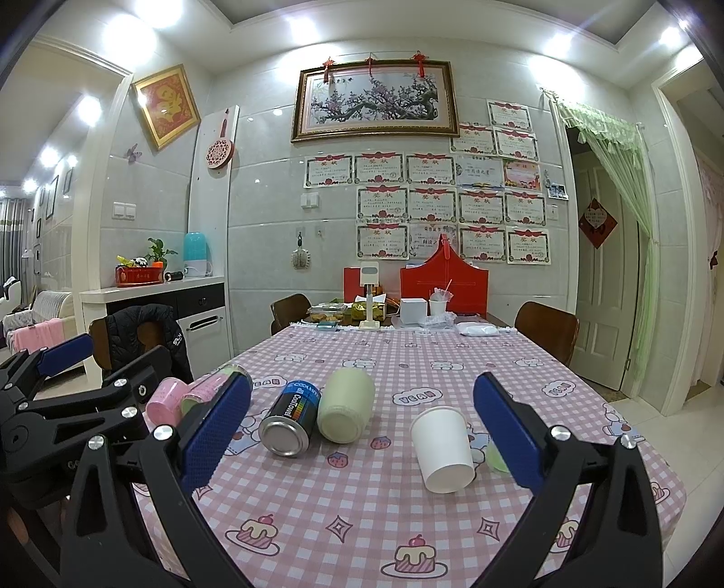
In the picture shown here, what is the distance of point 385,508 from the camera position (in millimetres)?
223

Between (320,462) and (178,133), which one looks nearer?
(320,462)

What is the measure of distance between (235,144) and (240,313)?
3.686 ft

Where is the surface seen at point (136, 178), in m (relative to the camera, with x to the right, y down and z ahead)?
(-1.272, -0.662, 1.098)

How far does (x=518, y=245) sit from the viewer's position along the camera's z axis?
133.6cm

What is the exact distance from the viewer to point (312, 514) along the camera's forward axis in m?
0.213

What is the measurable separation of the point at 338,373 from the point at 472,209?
1271 millimetres

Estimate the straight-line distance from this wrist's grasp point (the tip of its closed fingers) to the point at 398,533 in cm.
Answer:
19.6

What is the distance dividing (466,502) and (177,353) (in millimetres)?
1141

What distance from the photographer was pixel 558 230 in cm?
128.0

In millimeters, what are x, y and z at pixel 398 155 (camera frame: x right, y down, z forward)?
(205, -764, 1383)

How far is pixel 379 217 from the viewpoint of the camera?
56.79 inches

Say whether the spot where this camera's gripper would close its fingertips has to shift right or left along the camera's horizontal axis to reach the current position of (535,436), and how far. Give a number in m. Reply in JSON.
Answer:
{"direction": "right", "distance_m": 0.051}

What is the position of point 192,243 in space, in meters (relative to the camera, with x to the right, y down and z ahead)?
(-1.029, -0.318, 1.471)

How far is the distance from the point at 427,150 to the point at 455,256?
0.634 meters

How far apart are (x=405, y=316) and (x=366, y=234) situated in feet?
1.897

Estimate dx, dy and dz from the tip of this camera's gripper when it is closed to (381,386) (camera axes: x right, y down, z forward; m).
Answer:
(0.039, 0.140, 0.395)

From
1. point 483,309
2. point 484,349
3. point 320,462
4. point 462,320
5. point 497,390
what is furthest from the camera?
point 483,309

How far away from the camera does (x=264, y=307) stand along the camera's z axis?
5.290 feet

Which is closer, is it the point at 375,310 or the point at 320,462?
the point at 320,462

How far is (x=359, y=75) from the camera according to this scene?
4.357 ft

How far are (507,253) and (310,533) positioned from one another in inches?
59.25

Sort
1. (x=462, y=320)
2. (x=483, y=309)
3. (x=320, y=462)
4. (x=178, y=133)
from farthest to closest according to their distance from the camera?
(x=178, y=133)
(x=483, y=309)
(x=462, y=320)
(x=320, y=462)

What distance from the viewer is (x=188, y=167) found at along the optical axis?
4.987 feet

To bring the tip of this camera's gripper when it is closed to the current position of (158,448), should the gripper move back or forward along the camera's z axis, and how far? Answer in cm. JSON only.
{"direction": "back", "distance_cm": 7.3}

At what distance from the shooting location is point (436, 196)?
54.31 inches

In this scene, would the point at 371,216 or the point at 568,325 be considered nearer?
the point at 568,325
